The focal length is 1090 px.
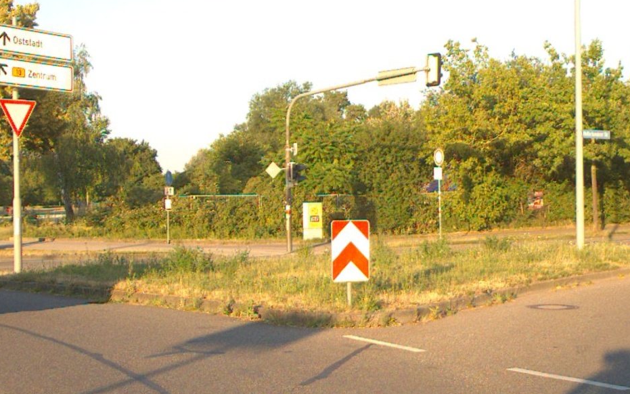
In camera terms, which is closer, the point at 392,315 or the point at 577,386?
the point at 577,386

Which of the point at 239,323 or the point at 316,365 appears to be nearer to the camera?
the point at 316,365

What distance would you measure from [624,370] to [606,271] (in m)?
11.6

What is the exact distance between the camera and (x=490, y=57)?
48591 mm

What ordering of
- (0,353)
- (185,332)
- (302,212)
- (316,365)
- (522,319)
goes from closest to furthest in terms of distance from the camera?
(316,365) < (0,353) < (185,332) < (522,319) < (302,212)

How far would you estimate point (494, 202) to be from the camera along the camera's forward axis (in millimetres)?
49797

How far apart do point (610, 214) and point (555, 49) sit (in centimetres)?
1273

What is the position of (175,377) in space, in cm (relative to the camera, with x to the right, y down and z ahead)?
(-123, 151, 970)

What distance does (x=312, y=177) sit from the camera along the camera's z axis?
48.7m

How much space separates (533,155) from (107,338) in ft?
136

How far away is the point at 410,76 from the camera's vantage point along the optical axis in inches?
1373

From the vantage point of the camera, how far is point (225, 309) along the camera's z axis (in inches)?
600

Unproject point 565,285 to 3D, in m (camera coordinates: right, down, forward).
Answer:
(4.39, 1.47, 18.97)

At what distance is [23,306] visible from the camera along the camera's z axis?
55.2 feet

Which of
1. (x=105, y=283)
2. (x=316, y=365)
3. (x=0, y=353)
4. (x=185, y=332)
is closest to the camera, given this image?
(x=316, y=365)

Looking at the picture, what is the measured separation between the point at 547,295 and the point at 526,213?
35.8 meters

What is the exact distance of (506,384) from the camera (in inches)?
359

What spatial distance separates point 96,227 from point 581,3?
33.2 meters

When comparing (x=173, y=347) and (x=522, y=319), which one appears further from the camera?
(x=522, y=319)

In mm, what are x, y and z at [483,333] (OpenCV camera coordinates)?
(1942, 1503, 12530)

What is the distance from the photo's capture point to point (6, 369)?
10124mm

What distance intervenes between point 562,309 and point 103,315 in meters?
6.34

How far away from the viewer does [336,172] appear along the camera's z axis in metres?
47.9
